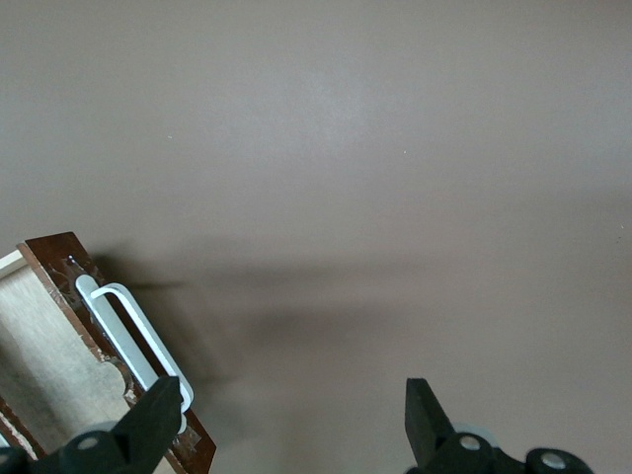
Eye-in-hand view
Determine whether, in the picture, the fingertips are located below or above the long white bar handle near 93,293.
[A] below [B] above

[A]

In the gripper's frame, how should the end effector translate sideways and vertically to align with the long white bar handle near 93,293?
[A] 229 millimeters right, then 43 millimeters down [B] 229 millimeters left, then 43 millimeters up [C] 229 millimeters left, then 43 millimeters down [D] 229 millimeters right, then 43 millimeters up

[C]

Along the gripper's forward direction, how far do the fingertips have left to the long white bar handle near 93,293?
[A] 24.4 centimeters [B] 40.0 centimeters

[A]

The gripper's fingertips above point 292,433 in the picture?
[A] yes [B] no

[A]

